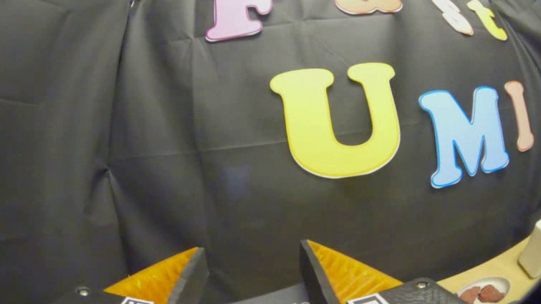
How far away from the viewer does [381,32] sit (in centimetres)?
58.8

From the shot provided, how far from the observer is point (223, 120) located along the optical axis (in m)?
0.613

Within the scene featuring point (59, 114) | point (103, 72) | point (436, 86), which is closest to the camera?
point (59, 114)

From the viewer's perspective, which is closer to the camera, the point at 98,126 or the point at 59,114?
the point at 59,114

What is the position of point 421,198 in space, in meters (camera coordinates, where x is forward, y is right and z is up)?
(0.536, 0.430, -0.156)

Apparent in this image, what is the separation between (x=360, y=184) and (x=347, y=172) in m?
0.055

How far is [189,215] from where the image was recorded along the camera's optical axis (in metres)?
0.591

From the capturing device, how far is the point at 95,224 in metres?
0.515

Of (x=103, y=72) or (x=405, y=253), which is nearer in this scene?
(x=405, y=253)

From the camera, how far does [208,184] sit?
1.956 feet

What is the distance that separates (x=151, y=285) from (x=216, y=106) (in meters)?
0.582

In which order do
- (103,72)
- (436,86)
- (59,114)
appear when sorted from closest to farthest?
(59,114)
(436,86)
(103,72)

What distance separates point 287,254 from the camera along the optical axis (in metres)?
0.563

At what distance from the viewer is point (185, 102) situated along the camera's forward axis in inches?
25.07

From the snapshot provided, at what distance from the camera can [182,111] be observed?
63.3cm

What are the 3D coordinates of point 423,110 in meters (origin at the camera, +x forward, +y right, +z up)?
(0.551, 0.449, 0.129)

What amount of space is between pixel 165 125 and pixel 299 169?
1.355ft

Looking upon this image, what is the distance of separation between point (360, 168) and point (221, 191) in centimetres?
36.9

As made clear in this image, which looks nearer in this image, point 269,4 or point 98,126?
point 98,126

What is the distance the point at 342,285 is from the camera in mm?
99

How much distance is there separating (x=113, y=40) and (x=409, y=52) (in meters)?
1.089

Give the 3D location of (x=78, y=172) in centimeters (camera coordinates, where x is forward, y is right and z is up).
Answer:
(50.0, -56.3, -8.1)

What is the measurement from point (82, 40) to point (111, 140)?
0.446 m
